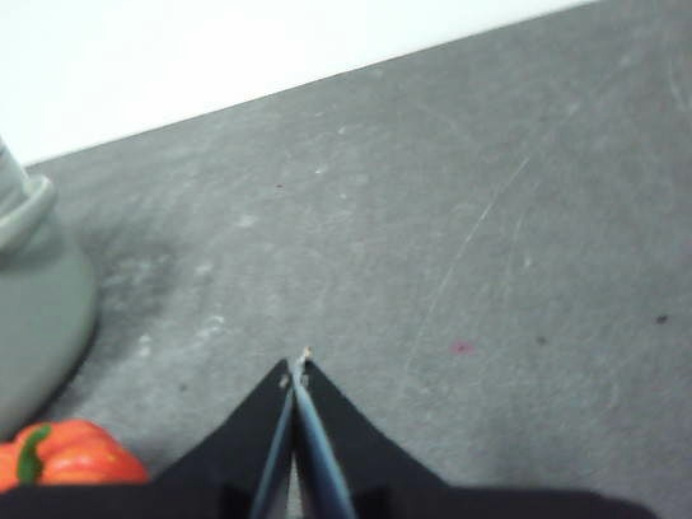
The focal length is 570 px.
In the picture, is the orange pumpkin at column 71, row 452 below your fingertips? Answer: Yes.
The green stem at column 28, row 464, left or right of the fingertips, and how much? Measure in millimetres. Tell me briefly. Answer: From here, 106 mm to the left.
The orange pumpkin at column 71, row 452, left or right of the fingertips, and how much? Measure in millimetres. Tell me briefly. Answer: From here, 89 mm to the left.
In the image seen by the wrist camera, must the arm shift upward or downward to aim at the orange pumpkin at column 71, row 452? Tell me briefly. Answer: Down, toward the orange pumpkin at column 71, row 452.
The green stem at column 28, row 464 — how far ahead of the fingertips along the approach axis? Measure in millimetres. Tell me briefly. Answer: 71 mm or so.
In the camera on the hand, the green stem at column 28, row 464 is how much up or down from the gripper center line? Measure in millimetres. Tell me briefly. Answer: The green stem at column 28, row 464 is 87 mm down.
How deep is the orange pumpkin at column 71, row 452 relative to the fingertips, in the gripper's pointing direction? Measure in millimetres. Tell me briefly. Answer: Around 73 mm to go.
